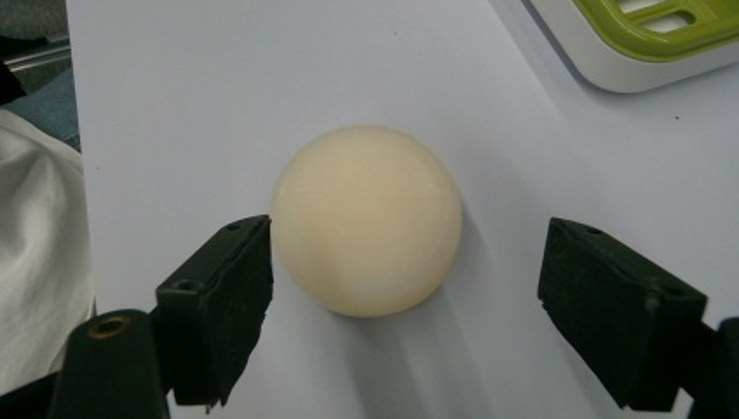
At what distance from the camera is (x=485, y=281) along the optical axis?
14.6cm

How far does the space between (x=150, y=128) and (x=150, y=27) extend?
6.6cm

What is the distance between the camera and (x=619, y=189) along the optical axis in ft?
0.517

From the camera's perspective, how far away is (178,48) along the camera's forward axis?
196 mm

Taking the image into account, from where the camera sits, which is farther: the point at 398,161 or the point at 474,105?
the point at 474,105

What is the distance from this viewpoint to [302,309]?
0.473 ft

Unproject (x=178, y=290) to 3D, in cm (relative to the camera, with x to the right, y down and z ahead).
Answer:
(-3.2, 1.4, 6.4)

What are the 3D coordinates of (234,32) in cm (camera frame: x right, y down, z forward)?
(-7.1, -9.3, 19.8)

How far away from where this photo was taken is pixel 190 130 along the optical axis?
176mm

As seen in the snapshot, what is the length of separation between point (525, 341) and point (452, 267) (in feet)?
0.120

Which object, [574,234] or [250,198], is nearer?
[574,234]

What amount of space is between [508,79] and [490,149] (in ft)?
0.133

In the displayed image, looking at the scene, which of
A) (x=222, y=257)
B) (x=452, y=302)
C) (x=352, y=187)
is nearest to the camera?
(x=222, y=257)

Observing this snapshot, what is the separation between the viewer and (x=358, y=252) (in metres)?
0.117

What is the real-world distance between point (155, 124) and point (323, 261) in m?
0.119

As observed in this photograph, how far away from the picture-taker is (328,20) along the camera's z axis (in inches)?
7.84

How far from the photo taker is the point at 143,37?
199mm

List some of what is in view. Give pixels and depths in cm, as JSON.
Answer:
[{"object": "soap", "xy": [365, 217], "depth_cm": 11.8}]
